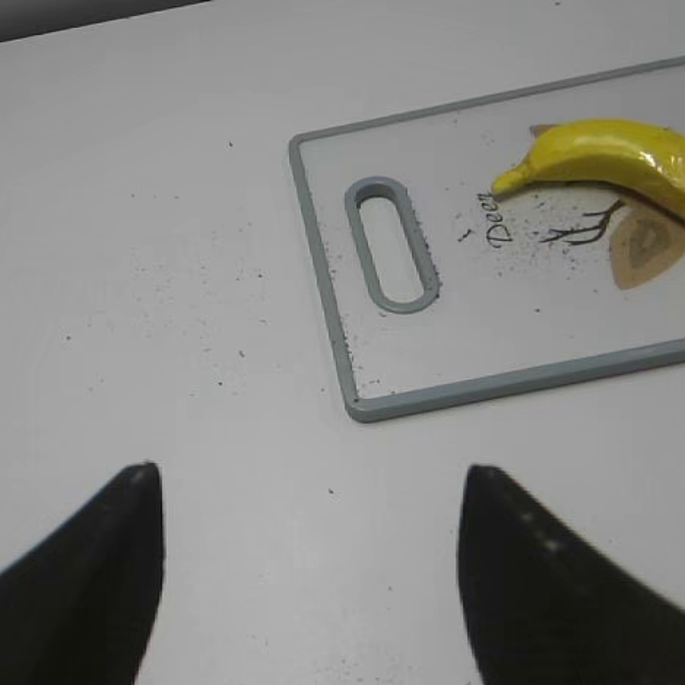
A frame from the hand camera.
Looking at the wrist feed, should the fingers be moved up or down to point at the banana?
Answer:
up
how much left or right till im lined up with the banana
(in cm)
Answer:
right: 19.0
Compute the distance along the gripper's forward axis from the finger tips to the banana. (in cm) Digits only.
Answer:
30.9
